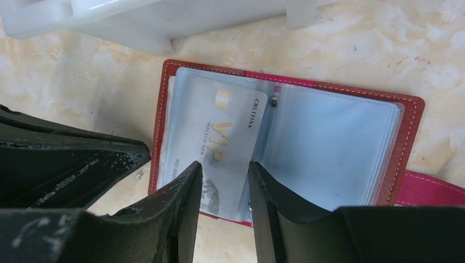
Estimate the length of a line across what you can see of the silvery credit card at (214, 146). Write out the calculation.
True size: about 5.6 cm
Opposite edges: (172, 135), (251, 157)
Size in the image = sqrt((251 - 172)^2 + (157 - 135)^2) = 82 px
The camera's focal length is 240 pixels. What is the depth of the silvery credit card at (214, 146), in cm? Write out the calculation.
Depth = focal length * true size / size in the image = 240 * 5.6 / 82 = 16.4 cm
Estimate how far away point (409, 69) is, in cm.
13.1
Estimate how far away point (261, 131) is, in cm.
14.6
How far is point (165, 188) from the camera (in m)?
0.100
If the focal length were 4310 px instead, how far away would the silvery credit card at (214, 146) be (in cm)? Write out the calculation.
Depth = focal length * true size / size in the image = 4310 * 5.6 / 82 = 294.3 cm
